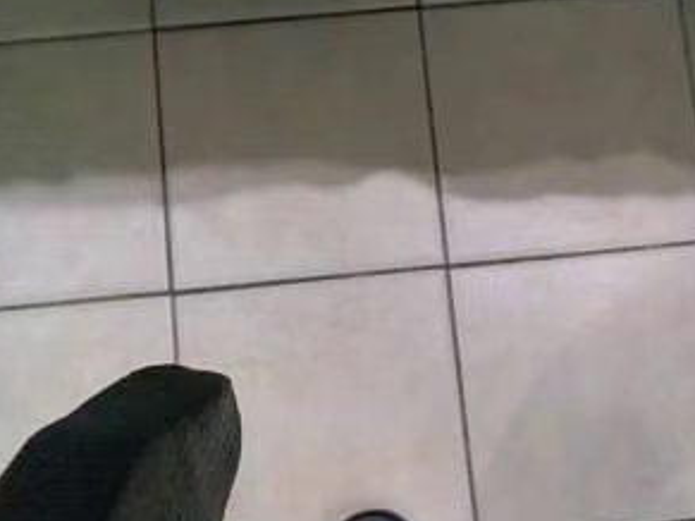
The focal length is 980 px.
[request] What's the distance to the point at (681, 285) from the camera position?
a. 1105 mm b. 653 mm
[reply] b. 653 mm
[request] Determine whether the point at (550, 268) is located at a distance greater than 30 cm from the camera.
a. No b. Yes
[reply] b. Yes
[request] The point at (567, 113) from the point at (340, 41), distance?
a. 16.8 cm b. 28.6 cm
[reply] a. 16.8 cm
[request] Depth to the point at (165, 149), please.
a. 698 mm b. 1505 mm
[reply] a. 698 mm
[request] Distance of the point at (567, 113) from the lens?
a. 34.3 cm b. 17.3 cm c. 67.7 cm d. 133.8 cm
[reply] c. 67.7 cm
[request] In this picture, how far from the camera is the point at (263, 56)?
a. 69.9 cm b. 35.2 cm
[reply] a. 69.9 cm
